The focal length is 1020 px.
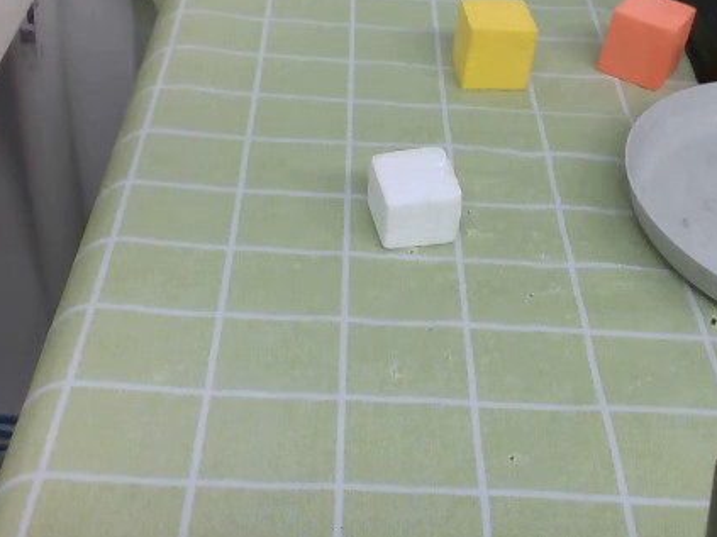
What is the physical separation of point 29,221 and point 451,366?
71.9cm

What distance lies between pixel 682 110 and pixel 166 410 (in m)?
0.32

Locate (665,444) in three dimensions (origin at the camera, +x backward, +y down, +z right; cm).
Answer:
(-38.0, 6.6, 11.4)

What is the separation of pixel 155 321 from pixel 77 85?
1.837ft

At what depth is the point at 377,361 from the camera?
1.327ft

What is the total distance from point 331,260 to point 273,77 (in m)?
0.16

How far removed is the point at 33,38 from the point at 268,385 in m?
0.54

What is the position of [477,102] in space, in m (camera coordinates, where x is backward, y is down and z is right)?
(-0.559, -0.091, 0.065)

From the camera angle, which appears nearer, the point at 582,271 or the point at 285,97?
the point at 582,271

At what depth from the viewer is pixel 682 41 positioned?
1.886 ft

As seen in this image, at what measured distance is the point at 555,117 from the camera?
1.808ft

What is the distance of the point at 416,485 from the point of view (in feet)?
1.18

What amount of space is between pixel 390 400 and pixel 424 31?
303 millimetres

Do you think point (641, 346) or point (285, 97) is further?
point (285, 97)

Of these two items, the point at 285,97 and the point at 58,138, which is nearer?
the point at 285,97

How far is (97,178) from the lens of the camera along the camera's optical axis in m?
0.98

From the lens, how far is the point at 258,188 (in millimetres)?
487

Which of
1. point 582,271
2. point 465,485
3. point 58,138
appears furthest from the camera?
point 58,138

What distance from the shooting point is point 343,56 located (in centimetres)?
59.0

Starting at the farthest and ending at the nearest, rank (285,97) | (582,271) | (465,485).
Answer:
(285,97) > (582,271) > (465,485)

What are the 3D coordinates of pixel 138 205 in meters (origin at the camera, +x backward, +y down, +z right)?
(-0.471, -0.029, -0.100)

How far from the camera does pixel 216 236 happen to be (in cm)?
45.7

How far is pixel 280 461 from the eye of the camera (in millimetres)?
365
